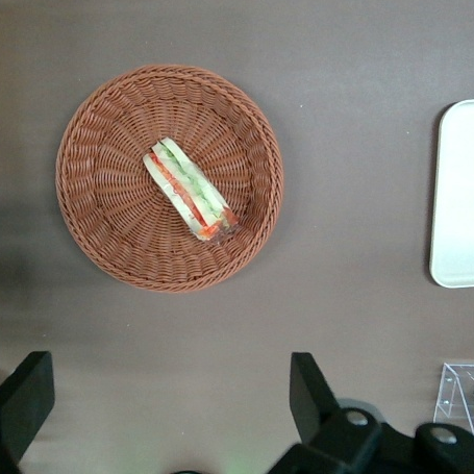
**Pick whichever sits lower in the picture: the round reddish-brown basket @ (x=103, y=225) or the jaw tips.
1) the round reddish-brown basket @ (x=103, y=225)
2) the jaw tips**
2

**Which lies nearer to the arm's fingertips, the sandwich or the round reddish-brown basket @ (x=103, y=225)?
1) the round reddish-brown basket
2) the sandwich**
2

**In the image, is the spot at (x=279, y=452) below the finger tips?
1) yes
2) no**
1

